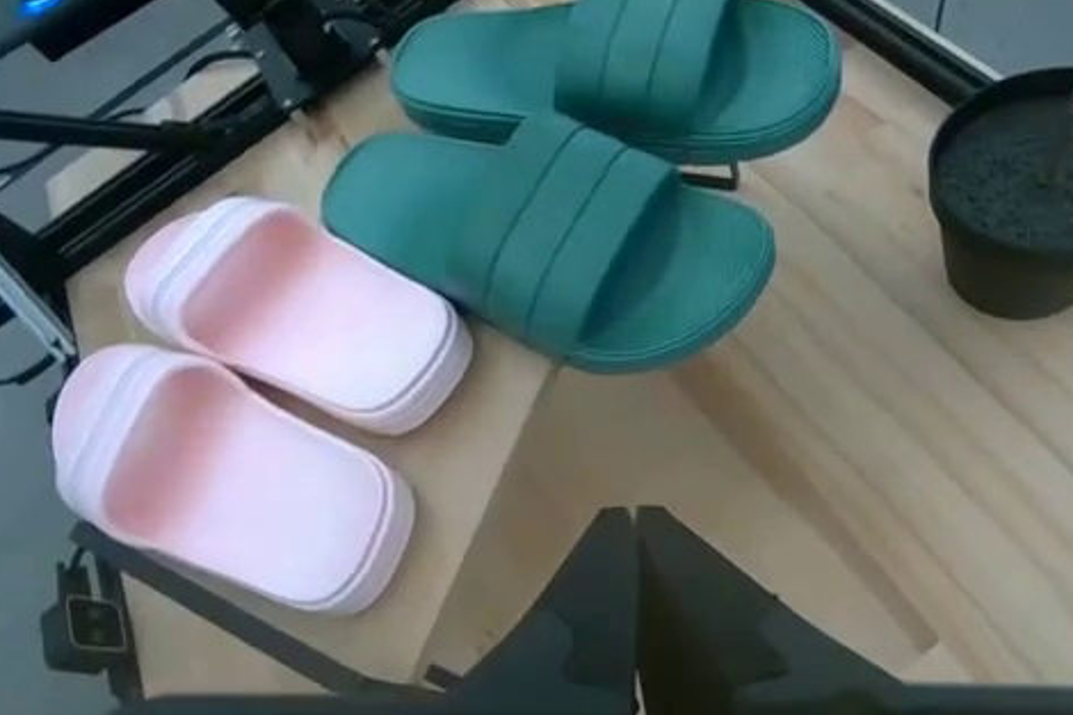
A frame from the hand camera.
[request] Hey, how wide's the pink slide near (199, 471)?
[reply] Somewhere near 9 centimeters.
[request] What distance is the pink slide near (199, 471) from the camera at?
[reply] 37 centimeters.
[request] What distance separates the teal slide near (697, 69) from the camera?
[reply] Close to 35 centimeters.
